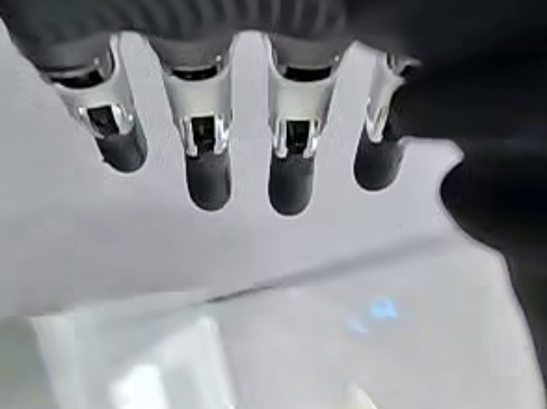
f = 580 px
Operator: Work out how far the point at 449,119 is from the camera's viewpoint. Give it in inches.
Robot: 2.5 inches
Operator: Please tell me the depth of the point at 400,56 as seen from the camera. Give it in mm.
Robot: 70 millimeters
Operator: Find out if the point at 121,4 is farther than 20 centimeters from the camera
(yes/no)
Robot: no
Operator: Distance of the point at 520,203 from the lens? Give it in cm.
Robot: 6.3 centimeters
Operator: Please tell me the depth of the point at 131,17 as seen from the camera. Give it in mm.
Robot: 86 millimeters
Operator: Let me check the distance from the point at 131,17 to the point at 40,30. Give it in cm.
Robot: 1.7 centimeters
